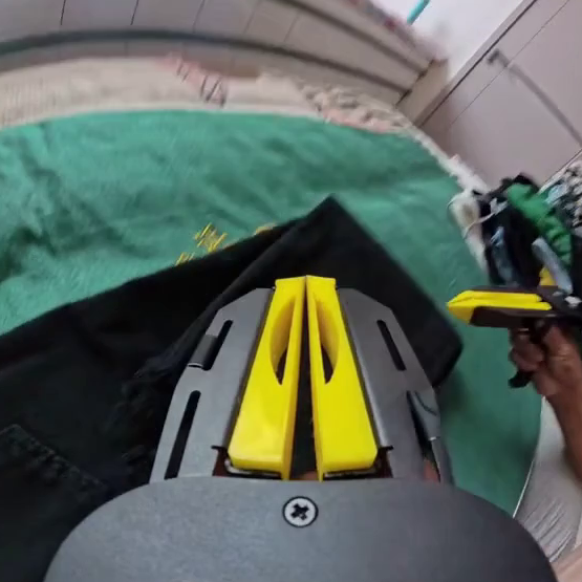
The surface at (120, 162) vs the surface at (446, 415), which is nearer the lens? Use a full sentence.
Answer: Of the surface at (120, 162) and the surface at (446, 415), the shallower in depth is the surface at (120, 162).
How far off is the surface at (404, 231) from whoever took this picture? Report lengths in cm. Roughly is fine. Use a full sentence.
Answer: Seen from the camera, the surface at (404, 231) lies at a depth of 71 cm.
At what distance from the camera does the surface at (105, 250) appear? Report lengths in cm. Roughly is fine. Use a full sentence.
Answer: Along the camera's viewing axis, the surface at (105, 250) is 34 cm out.
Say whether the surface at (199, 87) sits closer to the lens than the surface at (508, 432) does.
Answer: no
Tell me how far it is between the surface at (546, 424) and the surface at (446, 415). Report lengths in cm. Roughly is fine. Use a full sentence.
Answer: The 3D distance between the surface at (546, 424) and the surface at (446, 415) comes to 46 cm.
